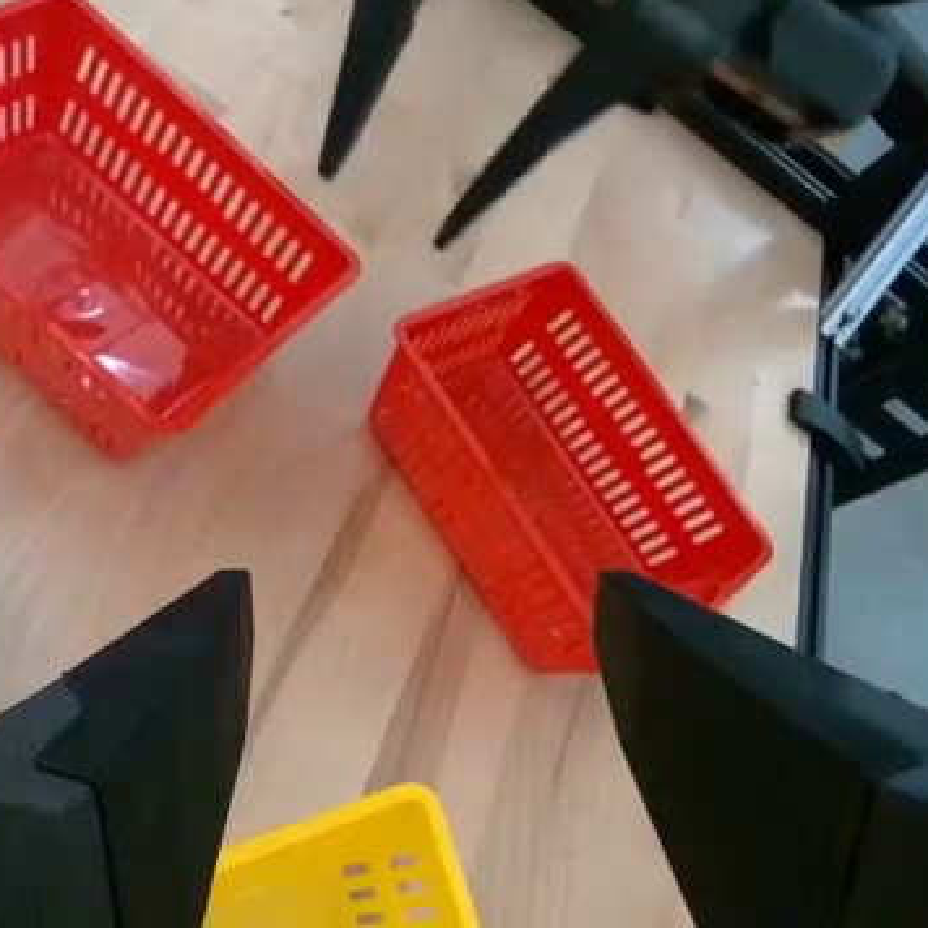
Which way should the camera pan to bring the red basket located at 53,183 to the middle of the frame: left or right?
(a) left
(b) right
a
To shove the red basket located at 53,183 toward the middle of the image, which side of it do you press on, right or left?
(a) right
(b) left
b
